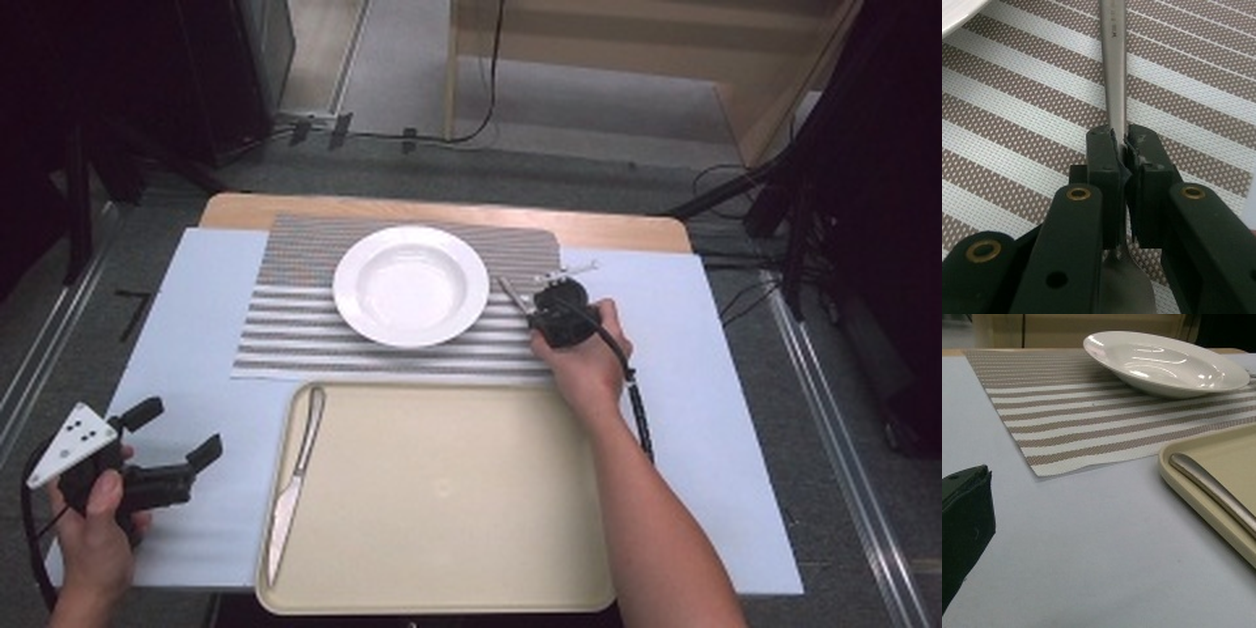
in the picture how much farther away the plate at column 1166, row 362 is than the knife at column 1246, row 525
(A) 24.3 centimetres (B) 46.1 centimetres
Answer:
(A) 24.3 centimetres
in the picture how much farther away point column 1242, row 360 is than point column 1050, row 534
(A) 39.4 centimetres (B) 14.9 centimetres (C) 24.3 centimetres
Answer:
(A) 39.4 centimetres
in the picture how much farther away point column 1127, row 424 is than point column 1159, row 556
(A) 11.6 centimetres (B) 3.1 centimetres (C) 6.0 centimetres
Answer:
(A) 11.6 centimetres
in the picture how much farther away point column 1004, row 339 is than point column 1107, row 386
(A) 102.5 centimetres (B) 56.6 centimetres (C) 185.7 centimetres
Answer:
(A) 102.5 centimetres
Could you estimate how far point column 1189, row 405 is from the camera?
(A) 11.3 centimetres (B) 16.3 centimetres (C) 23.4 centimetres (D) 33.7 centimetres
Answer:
(D) 33.7 centimetres
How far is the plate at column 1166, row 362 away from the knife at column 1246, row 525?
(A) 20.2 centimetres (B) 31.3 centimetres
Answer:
(B) 31.3 centimetres
